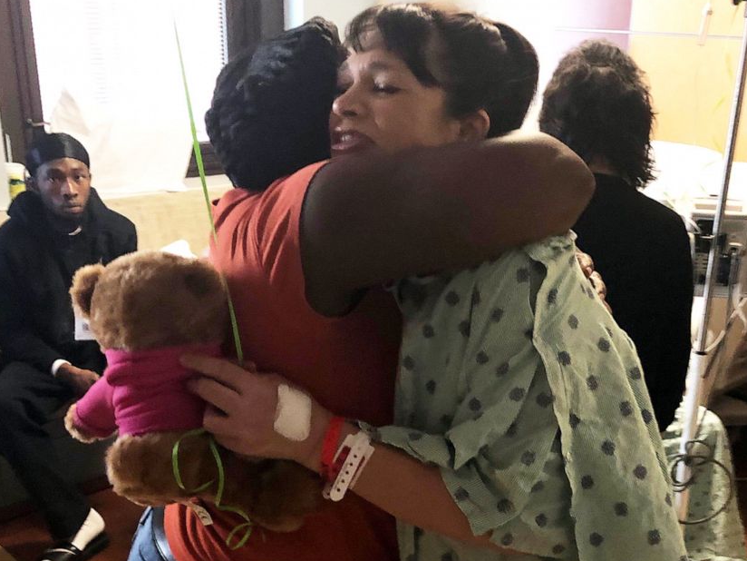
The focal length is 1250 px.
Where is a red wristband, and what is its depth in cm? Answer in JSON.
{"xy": [330, 447], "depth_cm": 123.4}
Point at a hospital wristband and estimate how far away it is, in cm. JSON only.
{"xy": [348, 465], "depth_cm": 123.1}
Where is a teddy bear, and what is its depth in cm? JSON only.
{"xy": [160, 396], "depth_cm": 124.6}
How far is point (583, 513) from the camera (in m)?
1.256
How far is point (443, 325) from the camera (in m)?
1.268
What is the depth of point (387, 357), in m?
1.324
